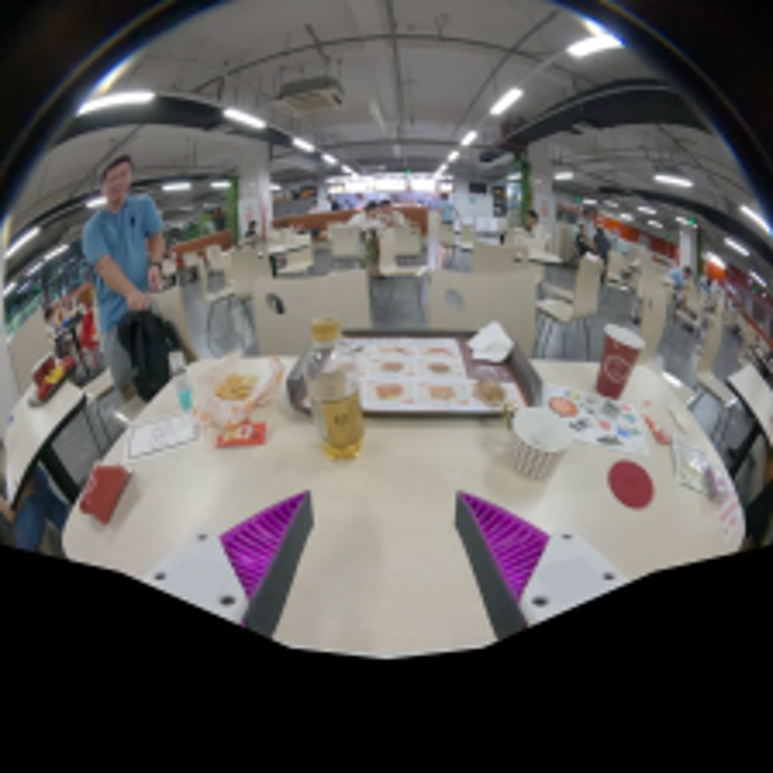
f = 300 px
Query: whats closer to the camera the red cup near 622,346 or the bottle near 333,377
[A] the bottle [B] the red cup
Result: [A] the bottle
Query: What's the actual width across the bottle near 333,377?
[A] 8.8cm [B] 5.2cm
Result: [B] 5.2cm
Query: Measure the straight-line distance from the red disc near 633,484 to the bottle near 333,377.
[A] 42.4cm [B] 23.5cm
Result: [A] 42.4cm
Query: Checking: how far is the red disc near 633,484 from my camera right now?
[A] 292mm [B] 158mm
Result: [A] 292mm
